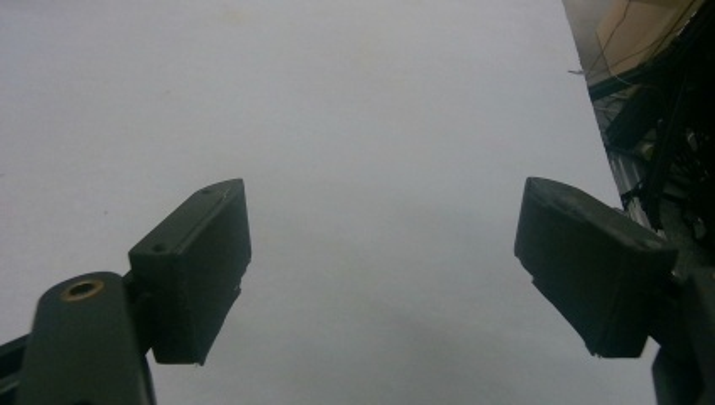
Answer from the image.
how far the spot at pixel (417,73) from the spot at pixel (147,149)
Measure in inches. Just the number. 6.5
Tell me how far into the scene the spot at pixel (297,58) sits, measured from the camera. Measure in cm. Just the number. 24.0
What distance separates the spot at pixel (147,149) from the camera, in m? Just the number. 0.180
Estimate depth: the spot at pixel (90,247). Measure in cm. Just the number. 14.5
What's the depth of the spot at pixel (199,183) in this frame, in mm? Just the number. 169
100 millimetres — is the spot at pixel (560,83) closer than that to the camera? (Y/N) N
